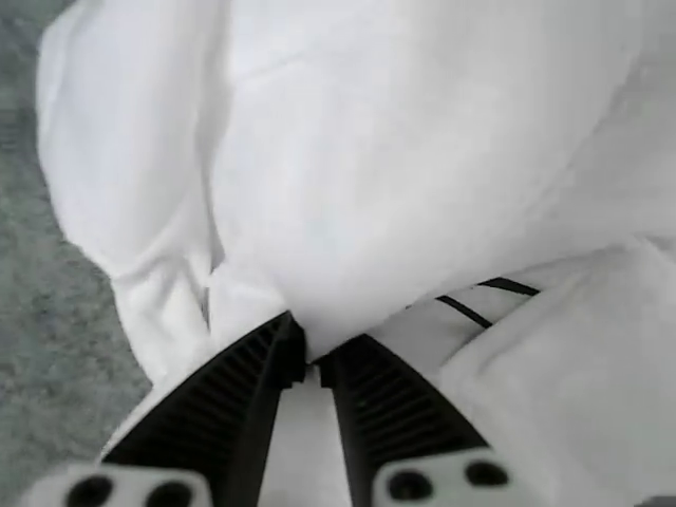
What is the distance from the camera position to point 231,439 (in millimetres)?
87

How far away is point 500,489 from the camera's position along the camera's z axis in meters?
0.073

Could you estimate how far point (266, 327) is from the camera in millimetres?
124

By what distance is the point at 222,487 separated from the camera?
0.252ft

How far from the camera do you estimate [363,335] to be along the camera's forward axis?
12.1 centimetres

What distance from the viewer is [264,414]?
4.08 inches

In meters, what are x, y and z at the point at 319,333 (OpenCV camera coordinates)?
(-0.002, 0.024, 0.135)

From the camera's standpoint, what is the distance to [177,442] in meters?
0.086

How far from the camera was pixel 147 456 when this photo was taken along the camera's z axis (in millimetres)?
82

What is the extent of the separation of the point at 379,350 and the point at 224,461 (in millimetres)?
45

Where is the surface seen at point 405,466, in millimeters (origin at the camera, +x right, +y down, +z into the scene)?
(13, 34, 76)

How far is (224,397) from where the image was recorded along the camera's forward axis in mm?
97

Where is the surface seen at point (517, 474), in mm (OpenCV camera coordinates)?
(30, 35, 75)

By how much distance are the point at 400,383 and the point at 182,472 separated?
0.154ft
